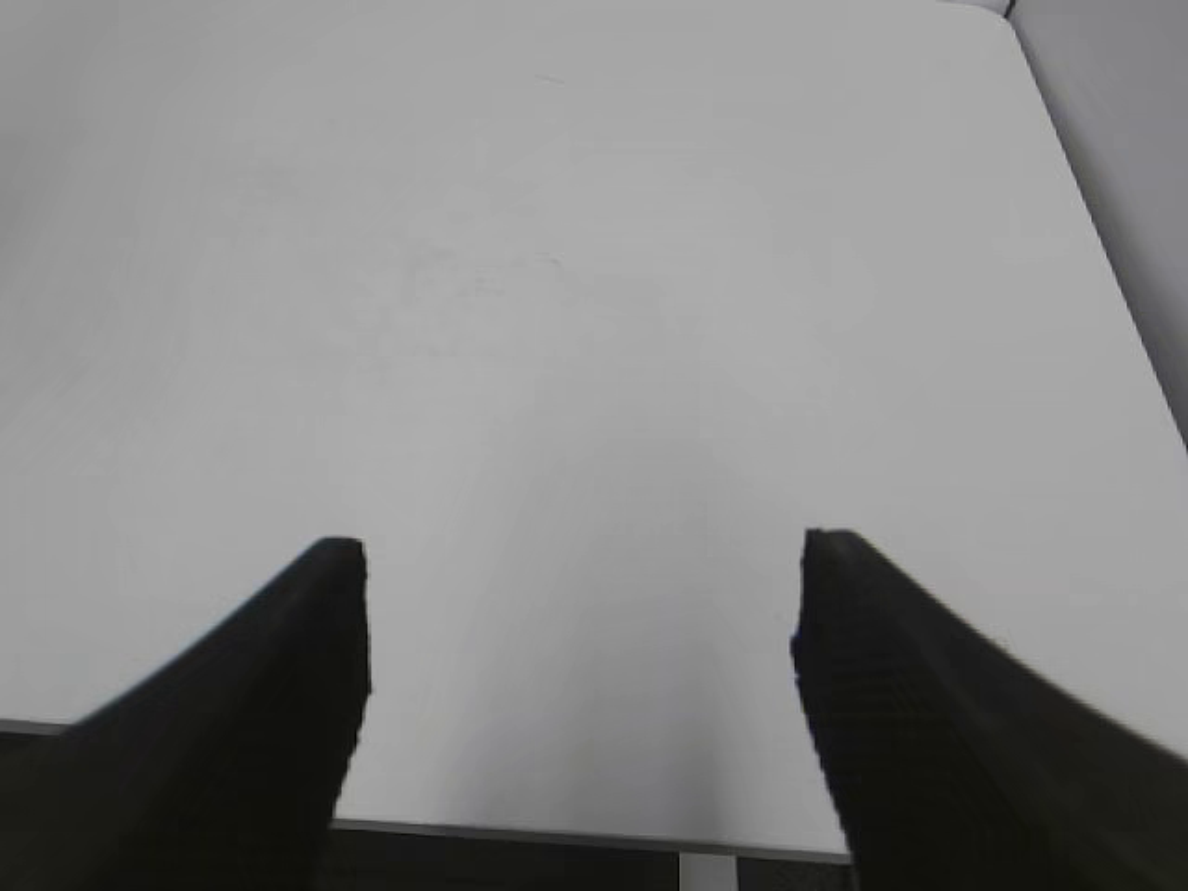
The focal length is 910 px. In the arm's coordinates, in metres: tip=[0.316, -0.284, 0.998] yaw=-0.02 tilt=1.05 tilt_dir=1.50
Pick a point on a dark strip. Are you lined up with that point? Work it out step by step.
Dark strip: at (559, 864)
Going straight down, the gripper lands at: (518, 887)
Error right in the image ≈ 0.015 m
Error up in the image ≈ 0.011 m
Image right, in the arm's axes = (cos(yaw), sin(yaw)) = (cos(-0.02), sin(-0.02)) = (1.000, -0.020)
Image up, in the arm's axes = (-sin(yaw), cos(yaw)) = (0.020, 1.000)
Move = error right × image right + error up × image up = 0.015 × (1.000, -0.020) + 0.011 × (0.020, 1.000) = (0.015, 0.011) m
Target = tip + move = (0.316, -0.284) + (0.015, 0.011) = (0.331, -0.273) m
Length of the move = √(0.015² + 0.011²) = 0.019 m
Lined up (within 0.02 m)? 0.019 < 0.02, so yes
